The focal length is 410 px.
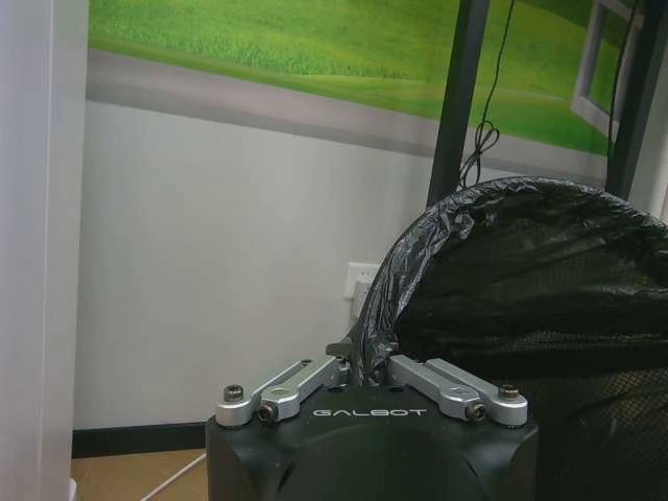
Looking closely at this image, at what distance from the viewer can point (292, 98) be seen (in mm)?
813

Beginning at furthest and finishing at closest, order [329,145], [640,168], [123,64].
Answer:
1. [640,168]
2. [329,145]
3. [123,64]

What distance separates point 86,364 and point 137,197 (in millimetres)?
338

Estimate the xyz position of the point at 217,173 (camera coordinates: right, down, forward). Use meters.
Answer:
(-0.231, -0.161, 0.795)

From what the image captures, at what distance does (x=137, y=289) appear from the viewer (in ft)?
2.584

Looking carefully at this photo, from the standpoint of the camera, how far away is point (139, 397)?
830 millimetres

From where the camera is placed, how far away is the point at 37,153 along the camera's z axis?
402mm

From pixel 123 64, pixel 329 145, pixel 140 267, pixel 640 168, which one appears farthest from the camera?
pixel 640 168

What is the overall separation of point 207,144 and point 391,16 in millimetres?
466

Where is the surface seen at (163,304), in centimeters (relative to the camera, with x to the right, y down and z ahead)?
(-34.3, 9.4, 80.9)

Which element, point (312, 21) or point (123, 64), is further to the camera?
point (312, 21)

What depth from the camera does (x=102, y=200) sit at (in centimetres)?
73.7

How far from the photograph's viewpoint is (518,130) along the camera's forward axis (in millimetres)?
1005

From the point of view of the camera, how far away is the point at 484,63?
0.936 metres

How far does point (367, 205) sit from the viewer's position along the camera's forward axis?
2.991 ft

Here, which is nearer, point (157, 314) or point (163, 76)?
point (163, 76)

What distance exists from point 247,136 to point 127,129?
21.3cm

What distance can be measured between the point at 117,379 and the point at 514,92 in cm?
108.4

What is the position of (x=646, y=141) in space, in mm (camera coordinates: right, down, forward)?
(796, -297, 1047)

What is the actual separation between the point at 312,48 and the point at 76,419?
86.4 centimetres

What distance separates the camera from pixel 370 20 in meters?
0.833

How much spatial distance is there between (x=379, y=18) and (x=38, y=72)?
664 mm
